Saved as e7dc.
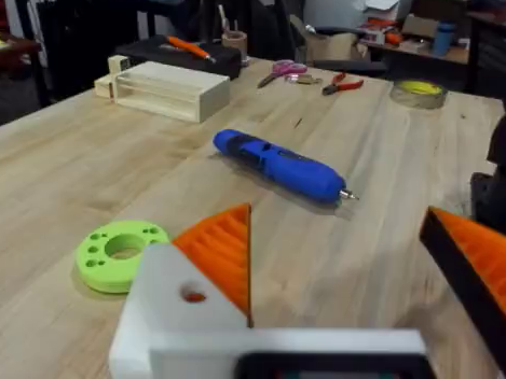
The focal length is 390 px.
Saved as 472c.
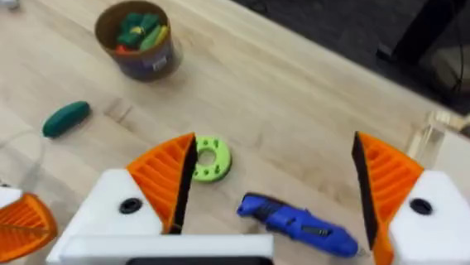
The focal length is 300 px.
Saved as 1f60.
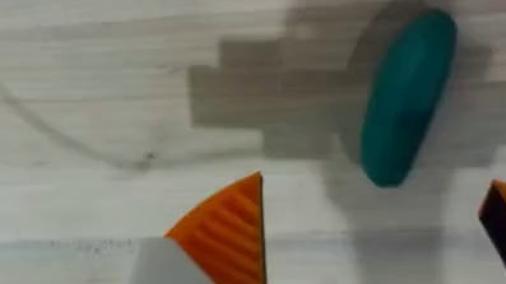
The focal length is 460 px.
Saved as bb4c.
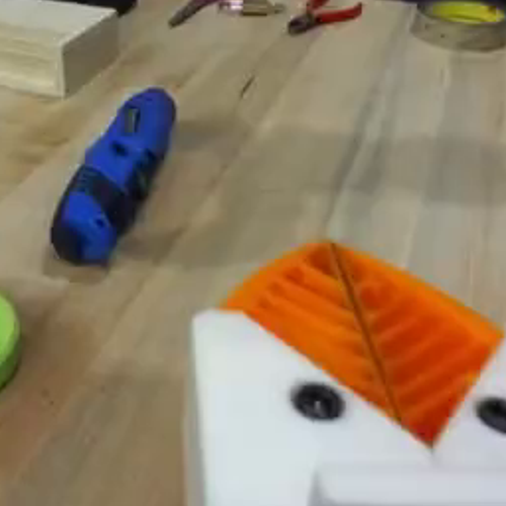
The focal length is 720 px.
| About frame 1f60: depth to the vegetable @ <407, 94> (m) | 0.203 |
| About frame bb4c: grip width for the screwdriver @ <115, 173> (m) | 0.050 |
